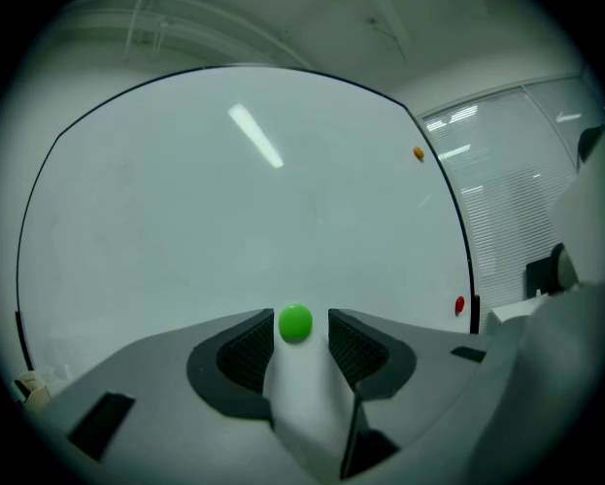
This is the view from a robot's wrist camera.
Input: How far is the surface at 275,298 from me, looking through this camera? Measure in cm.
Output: Roughly 12.3 centimetres
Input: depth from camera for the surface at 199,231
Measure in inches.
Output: Roughly 4.6 inches
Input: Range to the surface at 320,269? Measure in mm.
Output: Roughly 138 millimetres
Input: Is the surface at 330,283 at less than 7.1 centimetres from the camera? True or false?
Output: False
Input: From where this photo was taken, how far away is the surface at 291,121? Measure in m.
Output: Roughly 0.166 metres
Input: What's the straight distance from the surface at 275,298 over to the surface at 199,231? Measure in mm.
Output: Roughly 91 millimetres
